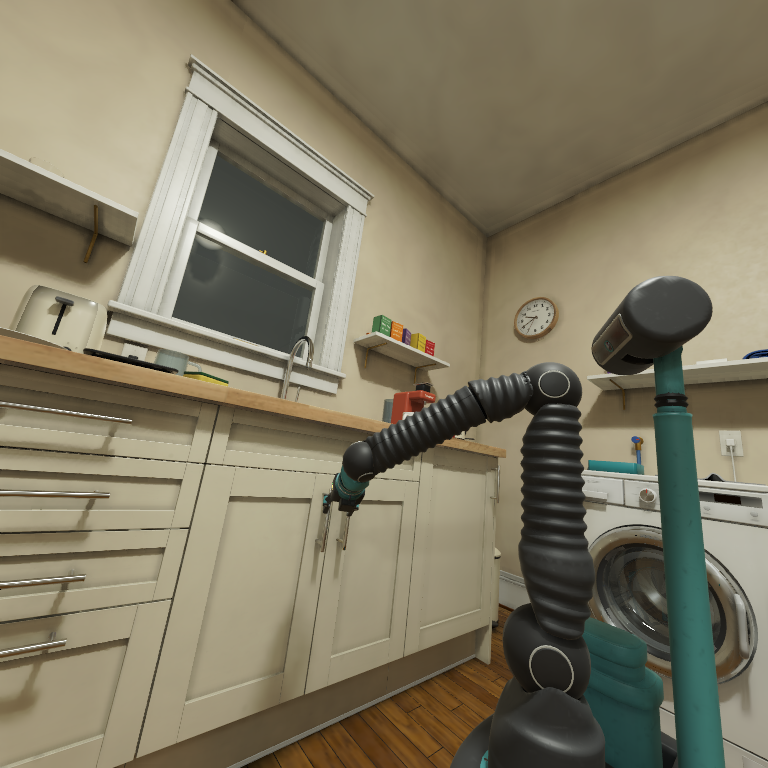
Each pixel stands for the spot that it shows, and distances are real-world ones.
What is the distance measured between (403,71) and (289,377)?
1.738m

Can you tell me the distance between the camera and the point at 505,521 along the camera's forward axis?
2.181 meters

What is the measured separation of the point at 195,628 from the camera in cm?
74.0

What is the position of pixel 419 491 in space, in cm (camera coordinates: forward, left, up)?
(124.1, -13.3, -40.4)

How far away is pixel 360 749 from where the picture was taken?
0.919m

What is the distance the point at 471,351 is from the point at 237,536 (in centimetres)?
213.9

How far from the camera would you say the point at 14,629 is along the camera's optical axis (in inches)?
22.44

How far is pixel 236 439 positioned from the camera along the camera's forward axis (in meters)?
0.844

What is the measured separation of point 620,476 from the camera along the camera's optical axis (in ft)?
4.259

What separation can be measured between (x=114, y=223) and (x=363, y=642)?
1564mm

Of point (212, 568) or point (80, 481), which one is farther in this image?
point (212, 568)

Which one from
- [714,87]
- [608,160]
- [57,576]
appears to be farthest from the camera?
[608,160]

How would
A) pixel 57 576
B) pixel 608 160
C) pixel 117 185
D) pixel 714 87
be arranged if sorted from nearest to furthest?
1. pixel 57 576
2. pixel 117 185
3. pixel 714 87
4. pixel 608 160

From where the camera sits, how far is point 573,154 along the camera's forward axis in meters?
2.087

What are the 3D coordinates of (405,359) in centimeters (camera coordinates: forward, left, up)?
(200.9, -13.1, 14.9)

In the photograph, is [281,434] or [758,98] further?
[758,98]

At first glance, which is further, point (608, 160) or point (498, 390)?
point (608, 160)

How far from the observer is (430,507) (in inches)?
50.52

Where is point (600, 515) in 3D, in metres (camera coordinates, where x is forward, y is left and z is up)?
(1.318, -0.863, -0.524)

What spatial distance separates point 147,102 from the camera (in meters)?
1.293

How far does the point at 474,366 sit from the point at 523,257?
928 mm

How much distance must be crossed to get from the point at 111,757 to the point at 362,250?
203.1 centimetres

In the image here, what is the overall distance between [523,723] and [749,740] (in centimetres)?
110.0
